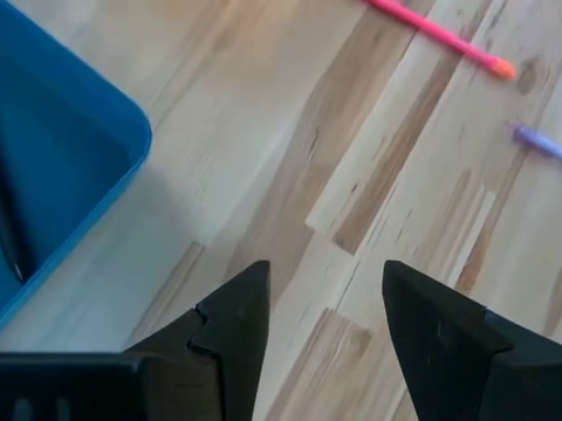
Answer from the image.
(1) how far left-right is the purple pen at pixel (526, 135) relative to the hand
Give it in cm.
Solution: 18.4 centimeters right
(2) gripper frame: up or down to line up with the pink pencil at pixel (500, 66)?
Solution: Up
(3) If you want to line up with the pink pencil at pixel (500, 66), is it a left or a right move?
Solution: Right
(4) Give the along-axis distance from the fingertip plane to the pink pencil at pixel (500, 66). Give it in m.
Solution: 0.241 meters
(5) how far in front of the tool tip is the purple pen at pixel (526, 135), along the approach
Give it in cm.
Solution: 23.1 centimeters
